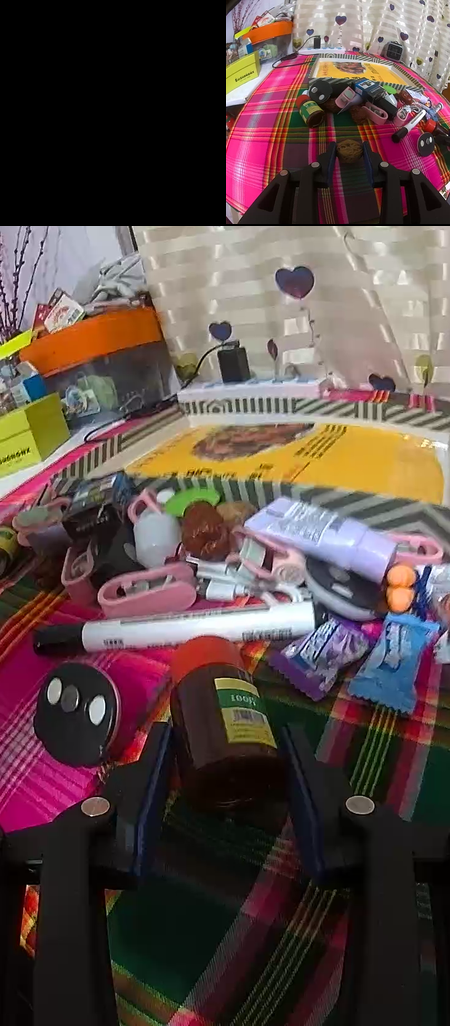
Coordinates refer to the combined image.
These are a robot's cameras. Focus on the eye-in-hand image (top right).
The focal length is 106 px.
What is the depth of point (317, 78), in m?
0.197
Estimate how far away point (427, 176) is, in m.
0.113
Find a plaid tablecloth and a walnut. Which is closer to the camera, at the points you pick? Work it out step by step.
Plaid tablecloth: pixel (263, 137), depth ≈ 12.7 cm
Walnut: pixel (349, 153), depth ≈ 10.2 cm
Depths: 10.2 < 12.7
Answer: walnut
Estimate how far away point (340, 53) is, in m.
0.501
